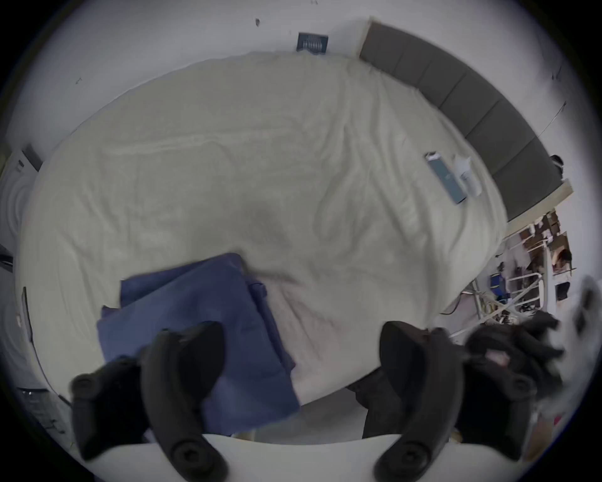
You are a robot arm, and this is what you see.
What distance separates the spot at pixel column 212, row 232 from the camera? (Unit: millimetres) That's 209 mm.
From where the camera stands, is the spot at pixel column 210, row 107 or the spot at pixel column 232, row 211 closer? Pretty sure it's the spot at pixel column 232, row 211.
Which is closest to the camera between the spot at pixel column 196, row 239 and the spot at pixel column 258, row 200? The spot at pixel column 196, row 239.
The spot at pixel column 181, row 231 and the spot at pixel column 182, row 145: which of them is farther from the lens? I think the spot at pixel column 182, row 145.
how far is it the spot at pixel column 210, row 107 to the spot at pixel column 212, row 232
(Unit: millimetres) About 301 mm apart.
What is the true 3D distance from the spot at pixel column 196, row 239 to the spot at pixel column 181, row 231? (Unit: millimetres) About 25 mm.
